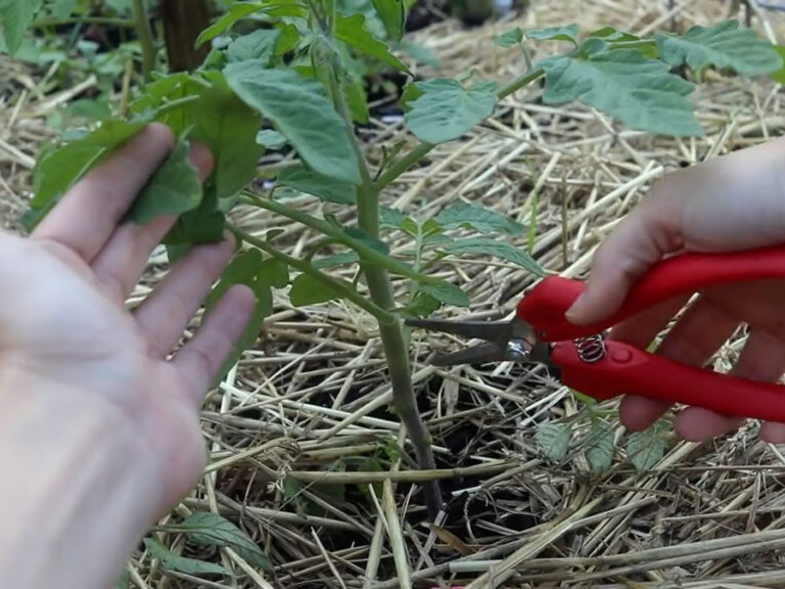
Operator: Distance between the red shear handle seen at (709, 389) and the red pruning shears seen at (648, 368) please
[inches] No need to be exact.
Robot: approximately 1 inch
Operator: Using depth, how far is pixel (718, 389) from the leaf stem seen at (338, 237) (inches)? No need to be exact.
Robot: approximately 7 inches
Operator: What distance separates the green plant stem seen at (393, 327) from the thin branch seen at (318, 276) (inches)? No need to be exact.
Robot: approximately 2 inches
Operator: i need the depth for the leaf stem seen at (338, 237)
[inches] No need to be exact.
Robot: approximately 23 inches
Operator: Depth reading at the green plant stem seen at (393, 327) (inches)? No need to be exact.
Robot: approximately 26 inches
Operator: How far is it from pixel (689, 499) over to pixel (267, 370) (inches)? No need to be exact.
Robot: approximately 10 inches
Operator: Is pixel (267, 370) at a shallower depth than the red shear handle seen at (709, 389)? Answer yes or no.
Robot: no
